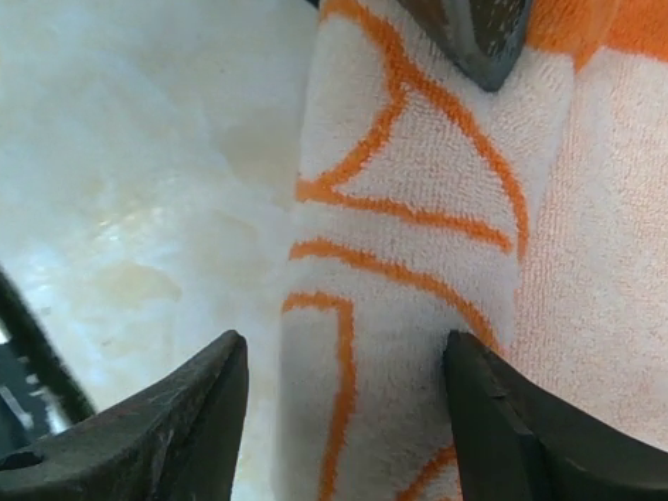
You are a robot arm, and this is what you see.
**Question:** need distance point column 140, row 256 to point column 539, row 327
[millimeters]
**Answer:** 122

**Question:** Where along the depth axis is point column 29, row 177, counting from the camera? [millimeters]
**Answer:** 179

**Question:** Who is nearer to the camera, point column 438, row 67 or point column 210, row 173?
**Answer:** point column 438, row 67

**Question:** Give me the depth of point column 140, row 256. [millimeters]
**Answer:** 185

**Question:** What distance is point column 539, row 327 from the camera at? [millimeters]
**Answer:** 182

